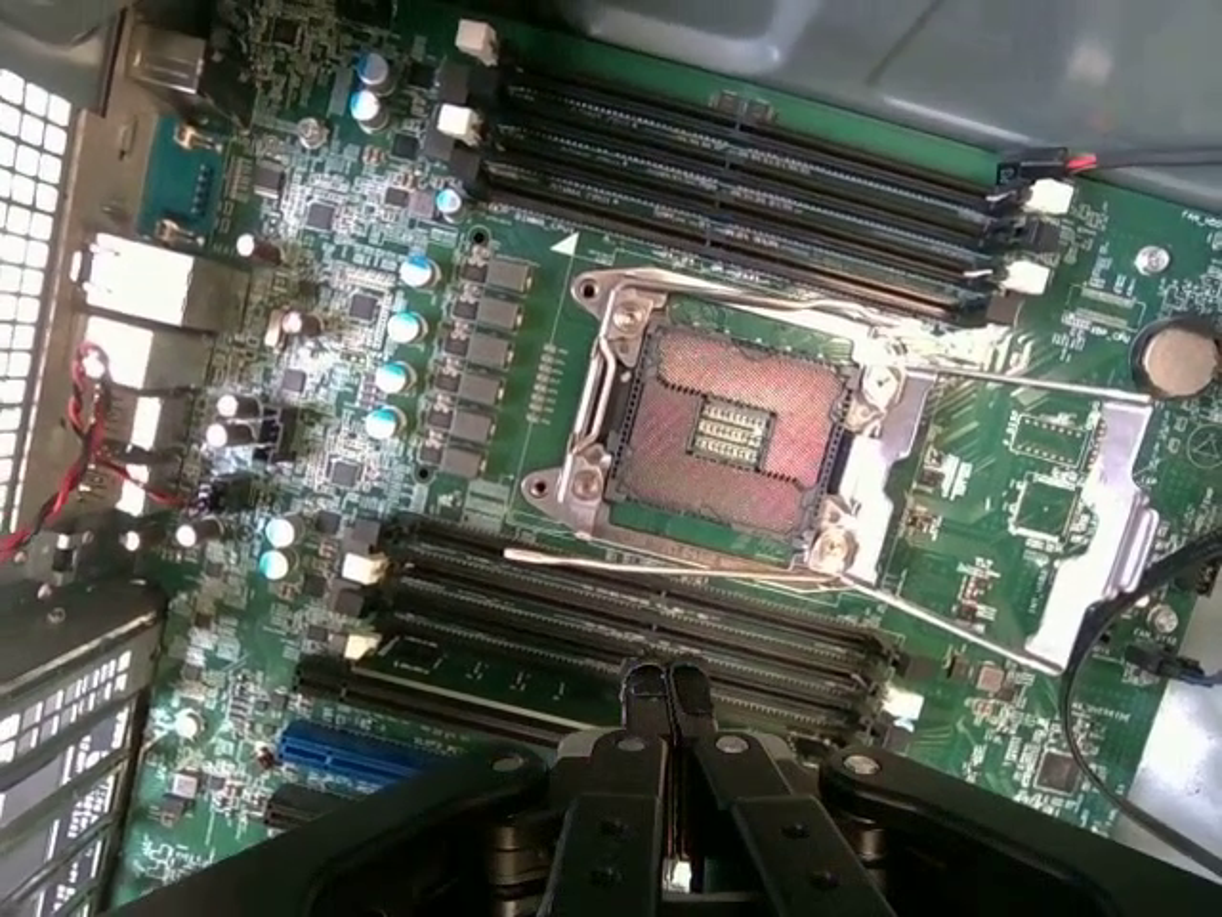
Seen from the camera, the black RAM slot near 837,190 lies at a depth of 19.7 cm.
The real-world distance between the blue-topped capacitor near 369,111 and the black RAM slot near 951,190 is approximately 15.3 cm.
